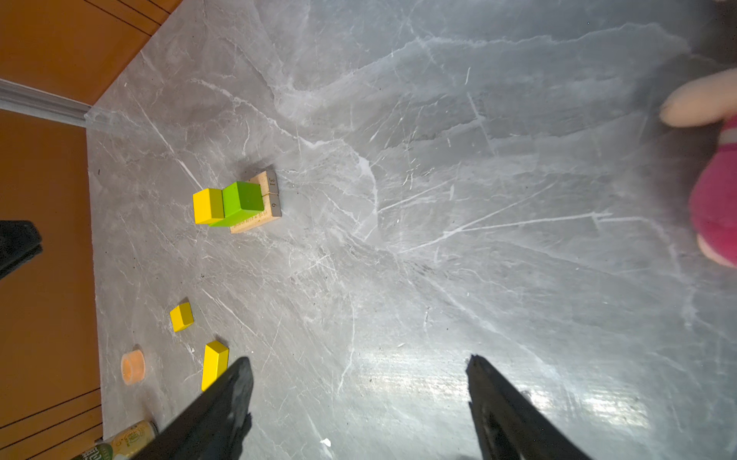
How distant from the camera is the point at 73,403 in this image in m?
0.563

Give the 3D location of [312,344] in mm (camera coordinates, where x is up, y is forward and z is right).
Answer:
(-119, 271, -50)

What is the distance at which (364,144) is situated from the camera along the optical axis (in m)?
0.241

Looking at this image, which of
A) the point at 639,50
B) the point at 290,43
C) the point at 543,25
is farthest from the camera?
the point at 290,43

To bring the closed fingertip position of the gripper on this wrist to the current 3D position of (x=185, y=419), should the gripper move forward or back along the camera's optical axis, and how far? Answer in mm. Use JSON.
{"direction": "back", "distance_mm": 28}

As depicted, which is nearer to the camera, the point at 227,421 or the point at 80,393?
the point at 227,421

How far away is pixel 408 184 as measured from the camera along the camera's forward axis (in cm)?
22.0

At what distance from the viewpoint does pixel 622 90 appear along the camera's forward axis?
15.4cm

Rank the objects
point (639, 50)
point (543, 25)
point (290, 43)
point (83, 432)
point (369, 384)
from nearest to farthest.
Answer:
point (639, 50)
point (543, 25)
point (369, 384)
point (290, 43)
point (83, 432)

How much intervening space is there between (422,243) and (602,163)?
12.3 cm

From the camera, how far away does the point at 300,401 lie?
0.279m

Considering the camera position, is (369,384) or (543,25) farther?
(369,384)

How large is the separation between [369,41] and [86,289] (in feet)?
2.563

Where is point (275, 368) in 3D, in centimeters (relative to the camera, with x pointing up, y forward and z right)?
(-15.8, 29.9, -9.8)

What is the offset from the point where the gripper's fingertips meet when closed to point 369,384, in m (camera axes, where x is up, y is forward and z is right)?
(-0.089, 0.143, 0.009)

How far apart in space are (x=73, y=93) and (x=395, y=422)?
899mm

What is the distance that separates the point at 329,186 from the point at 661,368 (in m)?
0.258

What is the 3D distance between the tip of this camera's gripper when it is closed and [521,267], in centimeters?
14.3

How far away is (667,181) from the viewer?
0.145 metres

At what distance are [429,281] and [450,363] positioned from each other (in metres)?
0.061

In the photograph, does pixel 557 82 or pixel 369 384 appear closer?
pixel 557 82

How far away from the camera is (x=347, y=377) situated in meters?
0.249

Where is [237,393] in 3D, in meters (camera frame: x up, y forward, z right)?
(-0.051, 0.083, -0.039)

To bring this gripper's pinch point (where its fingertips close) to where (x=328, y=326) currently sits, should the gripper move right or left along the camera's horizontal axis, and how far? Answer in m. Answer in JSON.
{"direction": "left", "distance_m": 0.032}

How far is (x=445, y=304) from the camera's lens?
0.204 metres

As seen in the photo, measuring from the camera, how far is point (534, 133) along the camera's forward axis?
6.93 inches

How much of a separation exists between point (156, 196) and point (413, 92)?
0.459 metres
